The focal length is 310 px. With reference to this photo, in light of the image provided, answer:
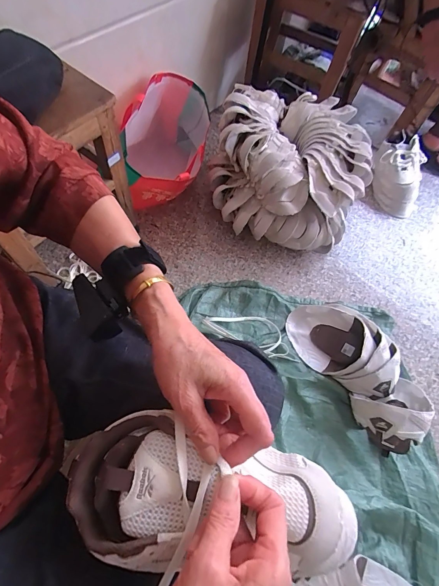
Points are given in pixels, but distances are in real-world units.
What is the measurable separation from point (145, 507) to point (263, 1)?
2.873 feet

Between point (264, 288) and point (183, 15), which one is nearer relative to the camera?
point (264, 288)

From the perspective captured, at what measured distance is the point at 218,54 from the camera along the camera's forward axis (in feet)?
2.78

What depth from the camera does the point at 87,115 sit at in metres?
0.50

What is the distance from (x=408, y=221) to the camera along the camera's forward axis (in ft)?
3.06

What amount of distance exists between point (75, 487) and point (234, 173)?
74.1 cm

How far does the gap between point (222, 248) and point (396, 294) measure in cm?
48.7

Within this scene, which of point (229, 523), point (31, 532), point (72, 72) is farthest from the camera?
point (72, 72)

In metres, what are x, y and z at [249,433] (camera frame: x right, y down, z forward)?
(0.023, 0.109, 0.242)

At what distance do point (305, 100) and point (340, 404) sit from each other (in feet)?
2.37

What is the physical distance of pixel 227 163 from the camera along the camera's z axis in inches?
32.09

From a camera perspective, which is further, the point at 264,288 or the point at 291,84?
the point at 291,84

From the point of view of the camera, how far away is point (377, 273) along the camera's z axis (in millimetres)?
860

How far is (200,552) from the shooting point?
18.3cm

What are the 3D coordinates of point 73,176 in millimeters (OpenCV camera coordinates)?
(-134, -106, 281)

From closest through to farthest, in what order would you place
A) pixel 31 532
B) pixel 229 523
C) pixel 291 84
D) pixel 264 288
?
pixel 229 523 < pixel 31 532 < pixel 264 288 < pixel 291 84

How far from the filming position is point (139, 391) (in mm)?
308

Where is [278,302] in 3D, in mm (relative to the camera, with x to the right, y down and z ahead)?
(149, 23, 787)

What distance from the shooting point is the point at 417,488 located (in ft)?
2.09

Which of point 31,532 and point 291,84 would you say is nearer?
point 31,532

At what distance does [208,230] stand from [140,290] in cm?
64.9

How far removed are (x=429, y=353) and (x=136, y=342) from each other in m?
0.76

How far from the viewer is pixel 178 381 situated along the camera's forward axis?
23.5cm
